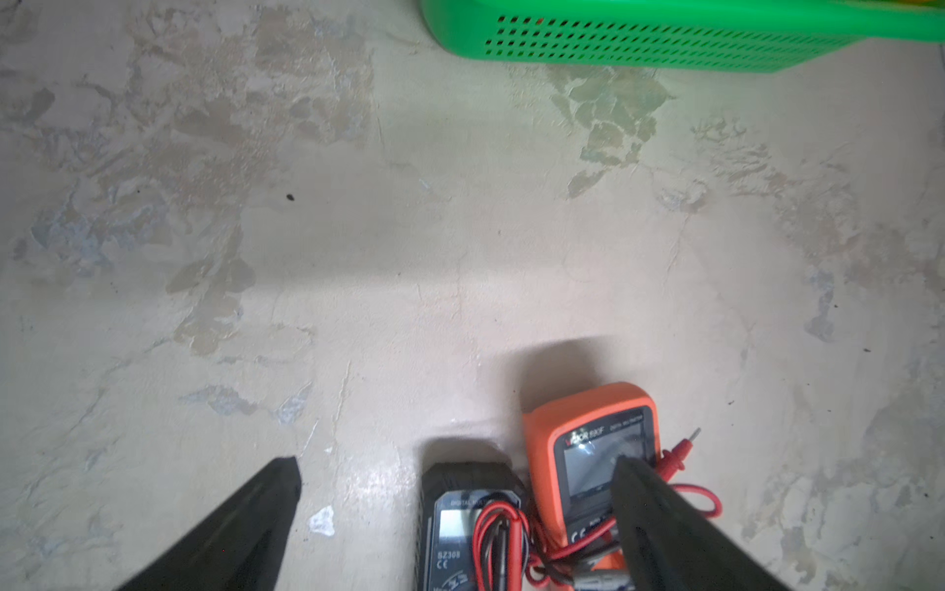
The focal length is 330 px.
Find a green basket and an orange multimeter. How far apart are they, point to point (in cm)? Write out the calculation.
Green basket: pixel (598, 23), depth: about 18.1 cm
Orange multimeter: pixel (598, 425), depth: about 18.9 cm
Gap across the image: about 21.0 cm
Depth gap = 18.9 - 18.1 = 0.8 cm
Total distance = sqrt(gap across the image^2 + depth gap^2) = sqrt(21.0^2 + 0.8^2) = 21.0 cm
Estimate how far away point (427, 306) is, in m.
0.218
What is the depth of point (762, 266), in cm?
26.8
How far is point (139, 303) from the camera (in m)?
0.188
